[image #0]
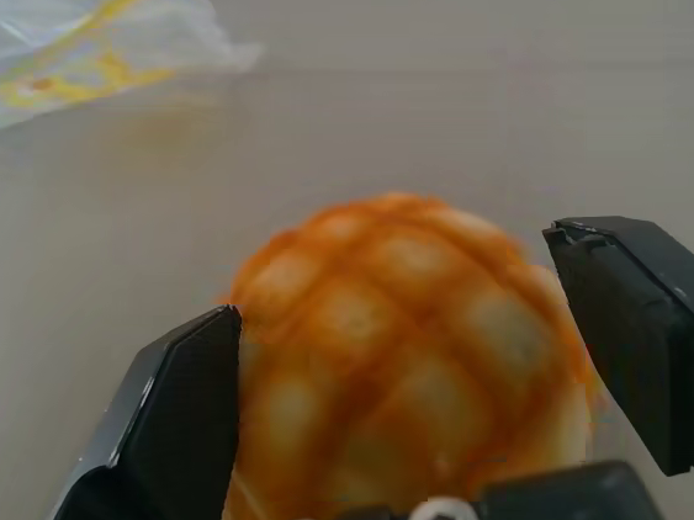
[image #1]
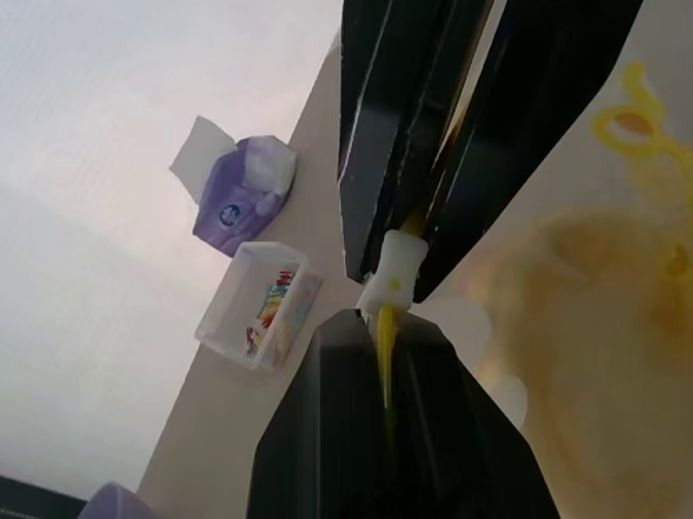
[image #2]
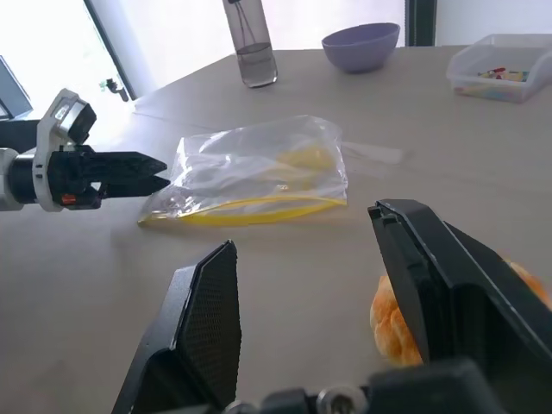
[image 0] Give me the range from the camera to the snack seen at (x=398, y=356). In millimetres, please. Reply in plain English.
Along the camera's viewing axis, the snack seen at (x=398, y=356) is 87 millimetres out.

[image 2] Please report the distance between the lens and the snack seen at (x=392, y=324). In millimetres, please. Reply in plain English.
From the look of it, the snack seen at (x=392, y=324) is 178 millimetres from the camera.

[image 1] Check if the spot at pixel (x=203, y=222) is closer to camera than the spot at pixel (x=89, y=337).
yep

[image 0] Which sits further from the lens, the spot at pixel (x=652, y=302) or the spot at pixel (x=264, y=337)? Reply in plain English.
Of the spot at pixel (x=264, y=337) and the spot at pixel (x=652, y=302), the more distant from the viewpoint is the spot at pixel (x=264, y=337).

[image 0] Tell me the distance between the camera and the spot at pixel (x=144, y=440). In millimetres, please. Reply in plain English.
The distance from the camera to the spot at pixel (x=144, y=440) comes out to 66 millimetres.

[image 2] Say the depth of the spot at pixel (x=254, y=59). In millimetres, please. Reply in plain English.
From the lens, the spot at pixel (x=254, y=59) is about 651 millimetres away.

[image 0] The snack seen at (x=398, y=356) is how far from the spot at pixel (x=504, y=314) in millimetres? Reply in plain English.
The distance of the spot at pixel (x=504, y=314) from the snack seen at (x=398, y=356) is about 21 millimetres.

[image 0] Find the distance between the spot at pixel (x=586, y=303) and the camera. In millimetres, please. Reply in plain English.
The spot at pixel (x=586, y=303) appears at a camera distance of 81 millimetres.

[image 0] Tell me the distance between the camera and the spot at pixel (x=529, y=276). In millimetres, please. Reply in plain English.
The camera depth at the spot at pixel (x=529, y=276) is 96 millimetres.

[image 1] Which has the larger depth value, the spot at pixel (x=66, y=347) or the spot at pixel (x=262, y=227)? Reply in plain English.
Given the spot at pixel (x=66, y=347) and the spot at pixel (x=262, y=227), the farther one from the lens is the spot at pixel (x=66, y=347).

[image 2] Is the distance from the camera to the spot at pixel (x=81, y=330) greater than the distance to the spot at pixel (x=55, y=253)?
nope

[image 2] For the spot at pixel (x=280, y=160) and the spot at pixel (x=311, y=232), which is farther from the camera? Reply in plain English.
Given the spot at pixel (x=280, y=160) and the spot at pixel (x=311, y=232), the farther one from the lens is the spot at pixel (x=280, y=160).

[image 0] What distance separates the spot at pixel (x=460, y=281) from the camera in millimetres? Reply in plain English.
In camera coordinates, the spot at pixel (x=460, y=281) has a depth of 91 millimetres.

